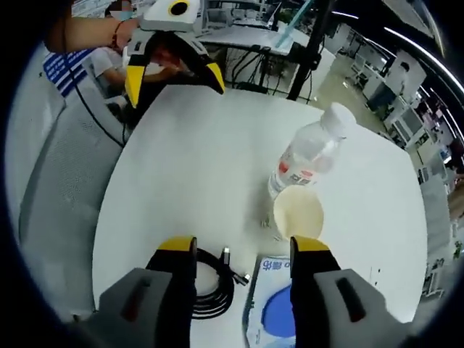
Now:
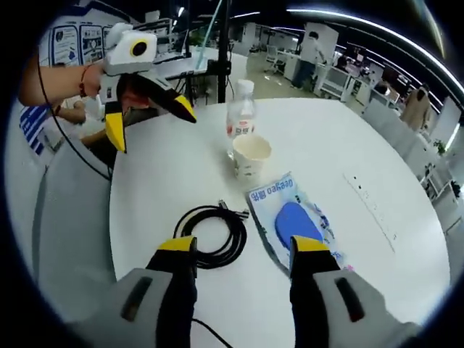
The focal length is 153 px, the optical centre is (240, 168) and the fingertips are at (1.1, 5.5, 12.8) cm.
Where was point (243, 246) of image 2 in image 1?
[224, 311]
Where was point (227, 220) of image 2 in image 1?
[221, 276]
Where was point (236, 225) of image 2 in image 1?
[226, 286]
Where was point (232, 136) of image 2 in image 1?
[283, 179]
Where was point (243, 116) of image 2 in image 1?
[312, 163]
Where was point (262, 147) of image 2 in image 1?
[312, 215]
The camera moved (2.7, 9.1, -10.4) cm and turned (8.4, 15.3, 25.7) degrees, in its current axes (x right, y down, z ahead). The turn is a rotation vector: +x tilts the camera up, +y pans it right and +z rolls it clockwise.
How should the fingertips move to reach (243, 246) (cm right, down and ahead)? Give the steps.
Same point in image 1: (224, 311)
Lens distortion: too large to triangulate
Depth ≈ 21.6 cm
Right of the camera ≈ 0.4 cm
Down from the camera ≈ 12.0 cm
From the fingertips = (right, down, depth) - fingertips = (0.4, 12.0, 21.6) - (1.1, 5.5, 12.8) = (-0.7, 6.5, 8.8) cm
If I closed now, would that point be between the fingertips? no
